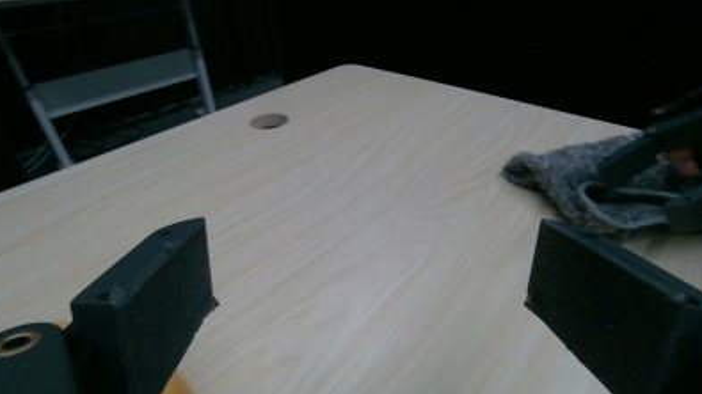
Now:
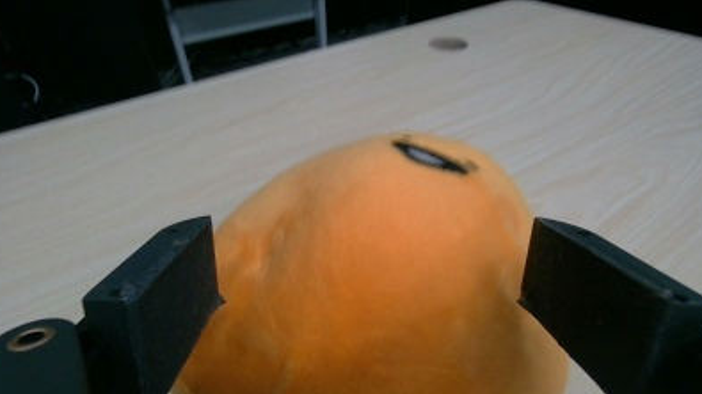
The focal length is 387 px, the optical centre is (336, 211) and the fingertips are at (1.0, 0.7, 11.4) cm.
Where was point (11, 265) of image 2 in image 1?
out of view
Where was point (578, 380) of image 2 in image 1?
out of view
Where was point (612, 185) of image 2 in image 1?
[387, 268]
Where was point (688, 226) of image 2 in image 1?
[445, 306]
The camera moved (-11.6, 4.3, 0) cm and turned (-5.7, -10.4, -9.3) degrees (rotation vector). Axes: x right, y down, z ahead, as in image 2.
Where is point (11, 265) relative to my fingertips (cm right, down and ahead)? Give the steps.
Match in image 1: out of view, so can't triangulate
Estimated depth ≈ 24.3 cm
Right of the camera ≈ -20.6 cm
Down from the camera ≈ 3.4 cm
Offset = (right, down, depth) - fingertips = (-20.6, 3.4, 24.3) - (1.0, 0.7, 11.4) = (-21.6, 2.7, 12.9) cm
Is that point where the fingertips would close? no
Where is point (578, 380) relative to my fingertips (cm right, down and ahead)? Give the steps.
Match in image 1: out of view, so can't triangulate
Estimated depth ≈ 17.5 cm
Right of the camera ≈ 11.1 cm
Down from the camera ≈ 7.8 cm
Offset = (right, down, depth) - fingertips = (11.1, 7.8, 17.5) - (1.0, 0.7, 11.4) = (10.1, 7.1, 6.1) cm
Is that point where the fingertips would close? no
